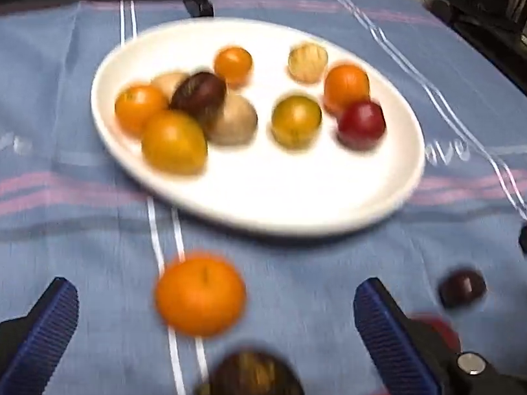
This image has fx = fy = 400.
**Question:** In this picture, how far from the camera is the large yellow-brown round fruit near (173, 138)? (in mm) Answer in a sentence.
**Answer:** Looking through the camera, the large yellow-brown round fruit near (173, 138) is about 235 millimeters away.

**Question:** Tell me the width of the orange near (198, 295) in the real world. (in mm) Answer in a sentence.
**Answer:** Side to side, the width of the orange near (198, 295) is about 42 millimeters.

**Question:** Estimate the large yellow-brown round fruit near (173, 138)'s real width, not how big it looks in the image. (in mm) Answer in a sentence.
**Answer:** The span of the large yellow-brown round fruit near (173, 138) from edge to edge is 40 millimeters.

**Question:** In this image, which is closer: the white plate or the orange near (198, 295)? Answer in a sentence.
**Answer:** Between the white plate and the orange near (198, 295), the one more in the foreground is the orange.

